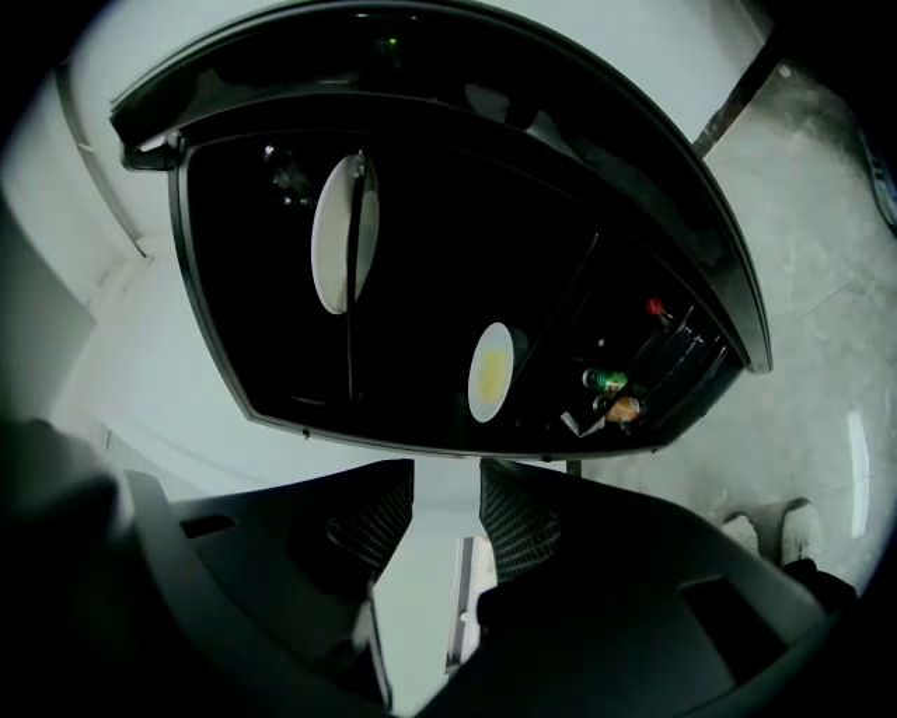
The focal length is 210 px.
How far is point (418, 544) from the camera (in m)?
0.589
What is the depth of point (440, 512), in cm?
60.1
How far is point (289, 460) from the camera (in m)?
0.543
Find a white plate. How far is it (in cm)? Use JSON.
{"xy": [496, 337], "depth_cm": 31.6}
